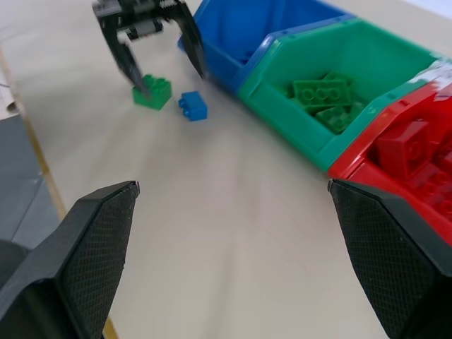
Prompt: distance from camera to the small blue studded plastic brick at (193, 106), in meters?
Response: 0.289 meters.

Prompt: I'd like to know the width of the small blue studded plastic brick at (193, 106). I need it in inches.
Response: 1.0 inches.

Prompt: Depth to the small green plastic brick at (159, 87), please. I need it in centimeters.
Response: 29.6 centimeters.

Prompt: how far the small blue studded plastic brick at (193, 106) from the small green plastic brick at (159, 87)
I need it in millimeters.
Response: 44 millimeters.

